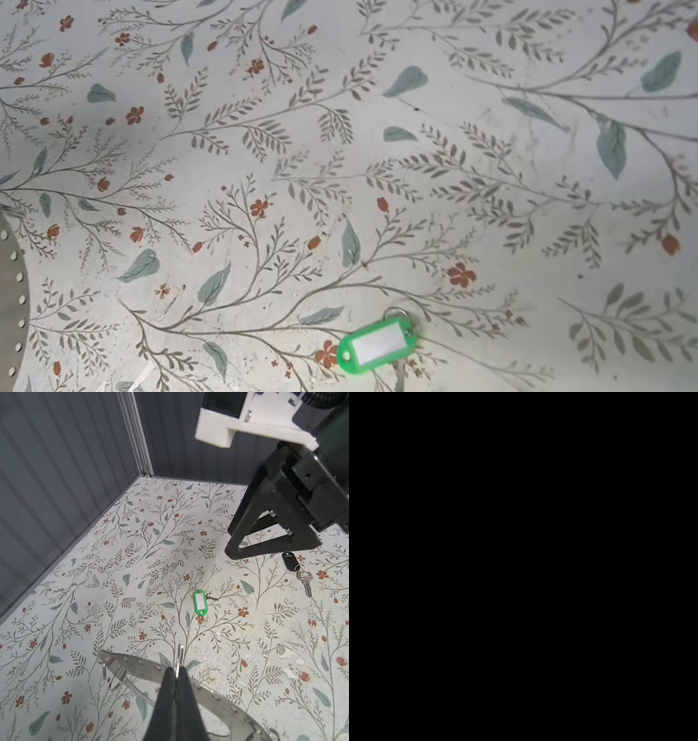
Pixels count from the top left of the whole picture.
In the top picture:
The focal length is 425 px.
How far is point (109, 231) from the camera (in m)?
0.326
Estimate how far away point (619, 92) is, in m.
0.258
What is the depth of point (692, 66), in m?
0.252
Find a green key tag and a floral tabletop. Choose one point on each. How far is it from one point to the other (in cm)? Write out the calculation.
Green key tag: pixel (378, 344), depth ≈ 24.8 cm
Floral tabletop: pixel (562, 148), depth ≈ 25.7 cm
Difference across the image ≈ 15.8 cm
Depth difference = 25.7 − 24.8 = 0.9 cm
Straight-line distance = √(difference across the image² + depth difference²) = √(15.8² + 0.9²) = 15.8 cm
